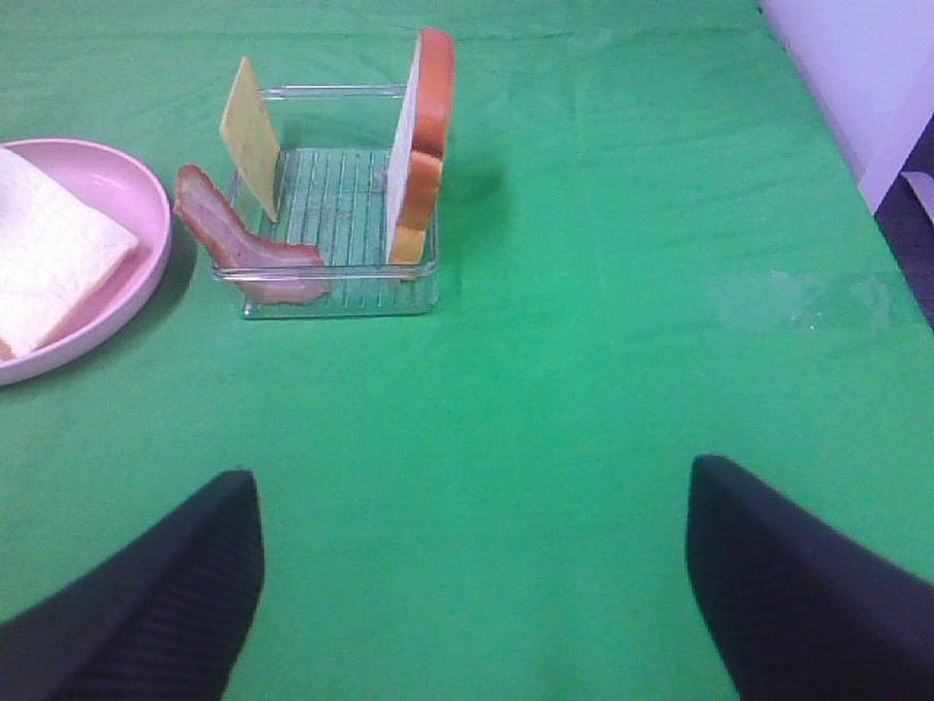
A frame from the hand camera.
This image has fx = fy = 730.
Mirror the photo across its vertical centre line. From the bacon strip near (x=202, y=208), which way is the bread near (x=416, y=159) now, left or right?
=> left
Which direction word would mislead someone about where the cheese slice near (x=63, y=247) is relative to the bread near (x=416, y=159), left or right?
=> right
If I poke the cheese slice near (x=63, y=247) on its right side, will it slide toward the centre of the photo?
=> no
